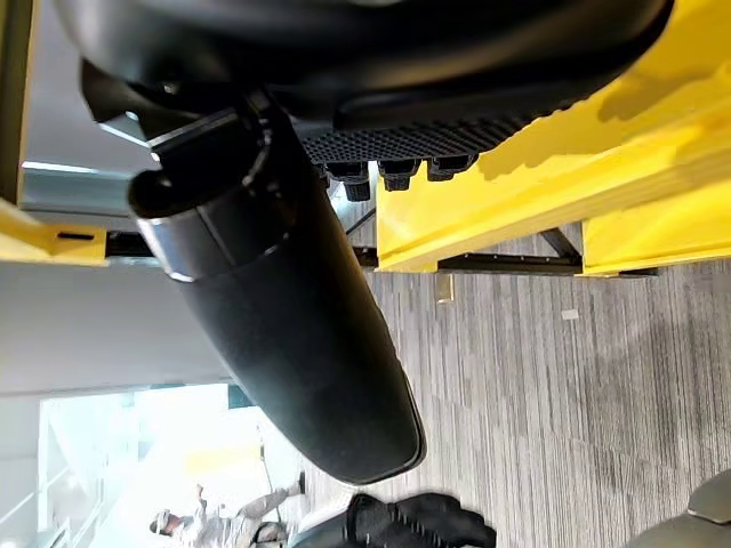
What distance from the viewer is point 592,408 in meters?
0.799

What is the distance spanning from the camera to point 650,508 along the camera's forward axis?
682mm

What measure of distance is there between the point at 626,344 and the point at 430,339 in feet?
2.525

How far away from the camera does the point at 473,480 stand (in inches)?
46.13

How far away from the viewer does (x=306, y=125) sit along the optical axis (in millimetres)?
64

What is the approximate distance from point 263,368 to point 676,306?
2.758ft

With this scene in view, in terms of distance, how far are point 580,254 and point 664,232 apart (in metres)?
0.136

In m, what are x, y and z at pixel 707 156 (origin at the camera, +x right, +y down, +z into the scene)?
(0.143, -0.052, 0.142)

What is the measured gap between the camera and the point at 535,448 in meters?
0.945

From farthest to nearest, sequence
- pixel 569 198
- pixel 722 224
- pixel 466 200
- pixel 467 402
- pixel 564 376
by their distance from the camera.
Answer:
pixel 467 402
pixel 564 376
pixel 722 224
pixel 466 200
pixel 569 198

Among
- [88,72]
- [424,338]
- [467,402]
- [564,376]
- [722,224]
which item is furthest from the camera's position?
[424,338]

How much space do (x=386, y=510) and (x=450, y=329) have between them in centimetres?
108.2

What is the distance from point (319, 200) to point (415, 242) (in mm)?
324

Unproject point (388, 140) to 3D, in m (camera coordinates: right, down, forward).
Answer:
(0.006, -0.032, 0.079)

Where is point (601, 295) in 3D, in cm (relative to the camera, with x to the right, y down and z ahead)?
(53.6, 3.0, 78.2)

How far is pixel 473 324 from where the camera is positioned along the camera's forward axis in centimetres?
118.7

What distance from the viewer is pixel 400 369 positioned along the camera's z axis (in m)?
0.087

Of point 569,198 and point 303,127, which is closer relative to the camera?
point 303,127

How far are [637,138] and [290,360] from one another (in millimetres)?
196

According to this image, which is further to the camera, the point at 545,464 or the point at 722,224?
the point at 545,464

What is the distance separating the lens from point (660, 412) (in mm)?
672

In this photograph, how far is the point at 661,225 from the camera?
0.495 meters

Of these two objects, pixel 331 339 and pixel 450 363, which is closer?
pixel 331 339
